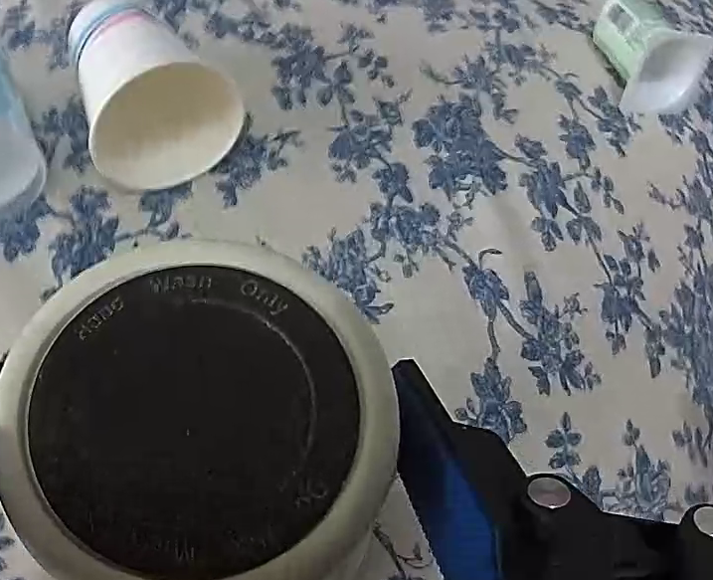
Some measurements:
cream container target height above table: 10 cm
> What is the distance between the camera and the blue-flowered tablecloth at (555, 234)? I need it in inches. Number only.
11.8
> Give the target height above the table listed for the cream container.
The target height listed for the cream container is 10 cm.
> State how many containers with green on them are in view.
Just one.
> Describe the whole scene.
A black gripper with a blue pad is beside a large cream container whose dark base faces the camera. Behind it, a white paper cup, a green and white container and a partly visible pale blue and white one lie on a cloth with a blue floral pattern.
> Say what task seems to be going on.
The gripper seems to be handling an upside-down cream container above a floral tablecloth.
